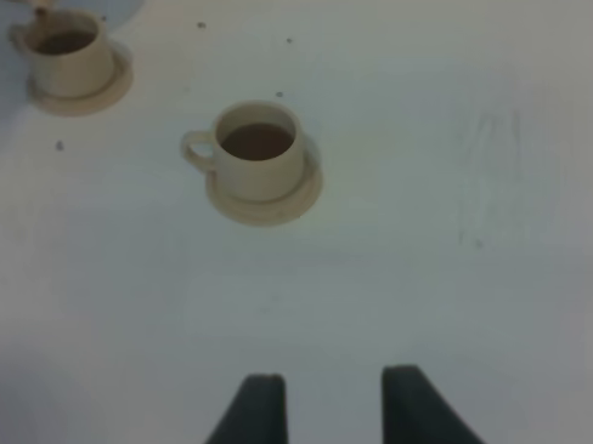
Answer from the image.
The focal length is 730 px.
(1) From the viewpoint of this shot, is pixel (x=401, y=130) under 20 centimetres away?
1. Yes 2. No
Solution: 2
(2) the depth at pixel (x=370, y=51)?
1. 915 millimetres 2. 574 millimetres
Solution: 2
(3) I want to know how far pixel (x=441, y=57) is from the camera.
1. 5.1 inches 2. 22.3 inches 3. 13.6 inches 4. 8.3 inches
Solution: 2
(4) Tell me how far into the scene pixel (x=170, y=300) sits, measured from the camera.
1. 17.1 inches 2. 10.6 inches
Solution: 1
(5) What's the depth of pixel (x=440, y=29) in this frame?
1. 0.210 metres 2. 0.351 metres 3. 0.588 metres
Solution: 3
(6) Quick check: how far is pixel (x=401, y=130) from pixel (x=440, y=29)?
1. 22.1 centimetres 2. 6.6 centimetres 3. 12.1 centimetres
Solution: 3
